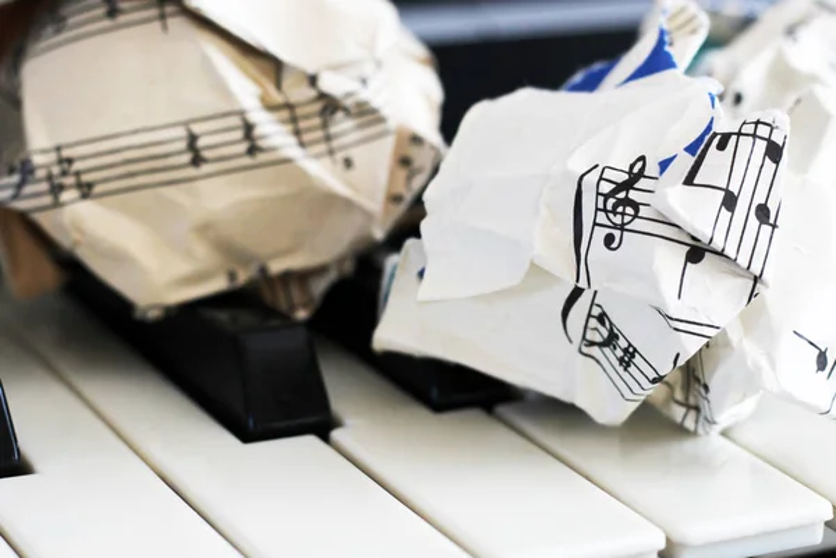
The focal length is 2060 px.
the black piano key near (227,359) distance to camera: 27.6 centimetres
